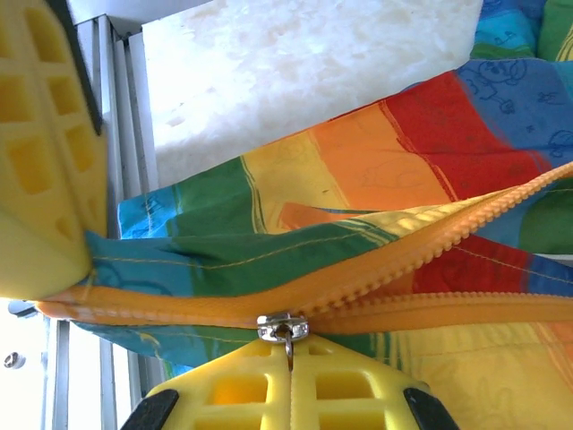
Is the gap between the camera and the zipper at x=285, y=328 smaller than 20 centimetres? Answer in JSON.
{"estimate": true}
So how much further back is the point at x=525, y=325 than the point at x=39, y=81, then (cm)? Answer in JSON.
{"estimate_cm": 8.5}
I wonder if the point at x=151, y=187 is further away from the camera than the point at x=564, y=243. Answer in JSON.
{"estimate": true}
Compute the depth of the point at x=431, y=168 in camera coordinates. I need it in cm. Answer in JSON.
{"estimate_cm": 22.6}
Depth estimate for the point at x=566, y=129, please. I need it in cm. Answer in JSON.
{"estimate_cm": 22.0}
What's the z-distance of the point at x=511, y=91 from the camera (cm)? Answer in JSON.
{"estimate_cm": 24.1}
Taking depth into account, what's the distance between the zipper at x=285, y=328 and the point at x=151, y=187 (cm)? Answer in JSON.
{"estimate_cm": 24.3}
